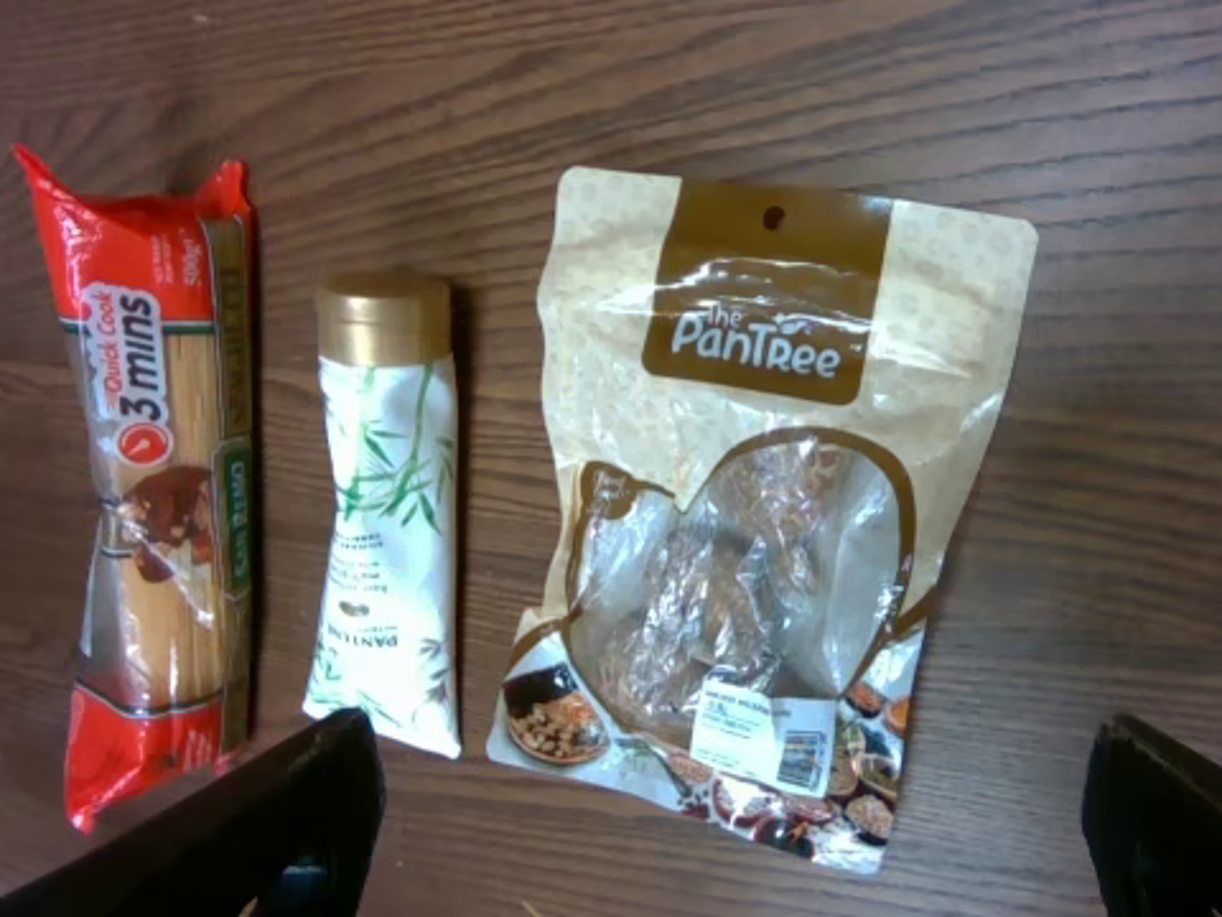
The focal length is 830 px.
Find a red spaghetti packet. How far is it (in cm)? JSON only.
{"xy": [151, 255], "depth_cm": 32.7}
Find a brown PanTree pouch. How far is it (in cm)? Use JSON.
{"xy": [782, 319], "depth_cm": 25.9}
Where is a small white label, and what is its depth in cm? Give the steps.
Location: (762, 737)
Edge pixels: (693, 726), (831, 750)
Size in the image = sqrt((831 - 693)^2 + (750 - 726)^2) = 140 px
Real size ≈ 4.9 cm
Distance from the camera = focal length * real size / size in the image = 830 * 4.9 / 140 = 29.1 cm
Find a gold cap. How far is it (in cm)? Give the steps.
Location: (383, 306)
Edge pixels: (319, 318), (449, 318)
Size in the image = 449 - 319 = 130 px
Real size ≈ 4.5 cm
Distance from the camera = focal length * real size / size in the image = 830 * 4.5 / 130 = 28.7 cm
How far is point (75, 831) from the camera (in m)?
0.517
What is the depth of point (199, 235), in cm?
33.9
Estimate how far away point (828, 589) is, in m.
0.275
